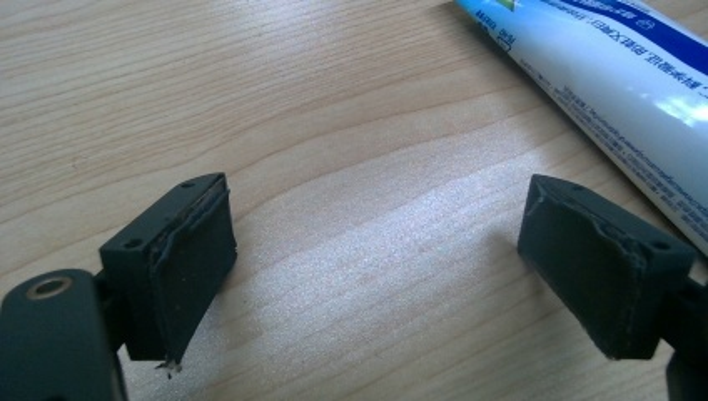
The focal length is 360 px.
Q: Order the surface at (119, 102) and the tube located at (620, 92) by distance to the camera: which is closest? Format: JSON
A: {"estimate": "tube located at (620, 92)"}
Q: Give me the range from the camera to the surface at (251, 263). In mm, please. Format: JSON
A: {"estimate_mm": 103}
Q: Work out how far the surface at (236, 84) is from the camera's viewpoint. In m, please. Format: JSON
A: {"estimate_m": 0.128}
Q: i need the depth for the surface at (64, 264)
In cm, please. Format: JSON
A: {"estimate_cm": 10.1}
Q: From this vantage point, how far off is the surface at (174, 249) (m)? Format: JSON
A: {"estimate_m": 0.067}
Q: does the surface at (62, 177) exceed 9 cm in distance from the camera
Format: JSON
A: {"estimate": true}
